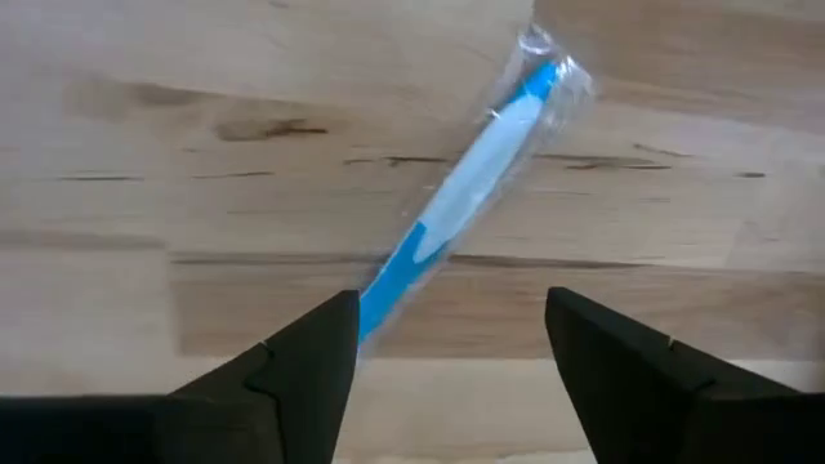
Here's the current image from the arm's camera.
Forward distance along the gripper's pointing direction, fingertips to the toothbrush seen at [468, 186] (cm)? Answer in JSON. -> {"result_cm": 3.1}
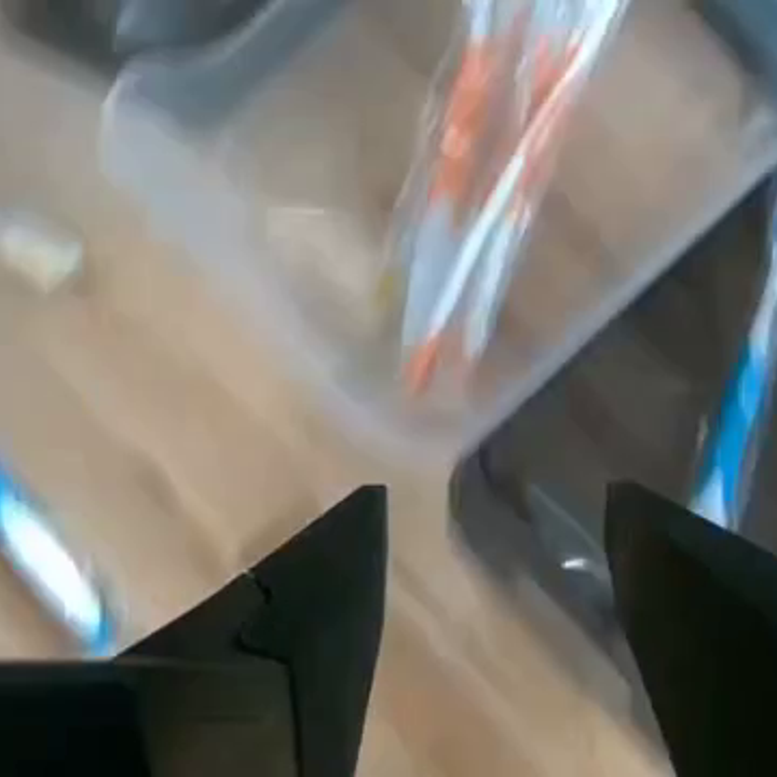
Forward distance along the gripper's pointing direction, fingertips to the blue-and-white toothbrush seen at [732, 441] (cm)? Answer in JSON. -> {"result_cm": 13.9}
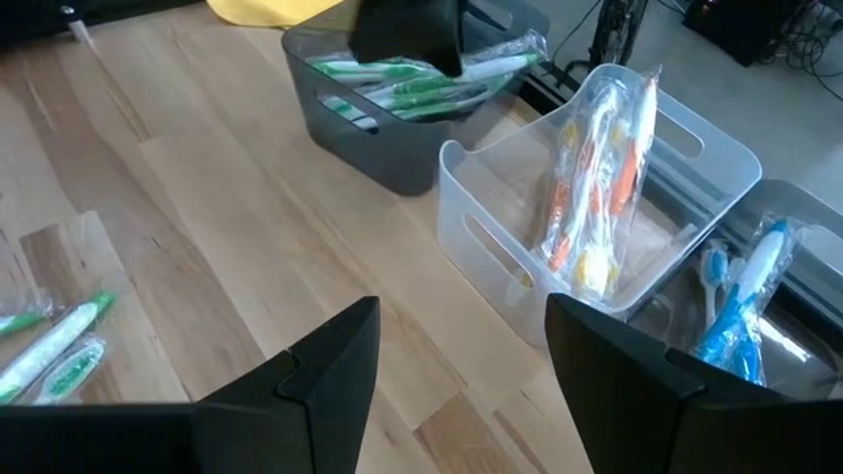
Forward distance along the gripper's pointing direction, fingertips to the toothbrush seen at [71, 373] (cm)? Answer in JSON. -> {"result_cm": 8.7}
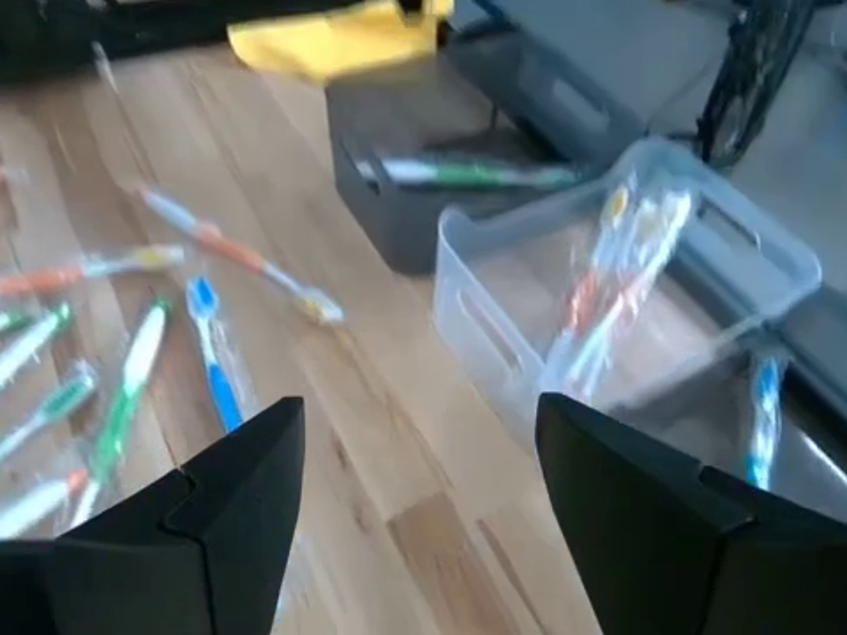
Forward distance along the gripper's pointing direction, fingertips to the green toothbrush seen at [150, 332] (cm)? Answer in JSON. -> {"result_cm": 22.6}
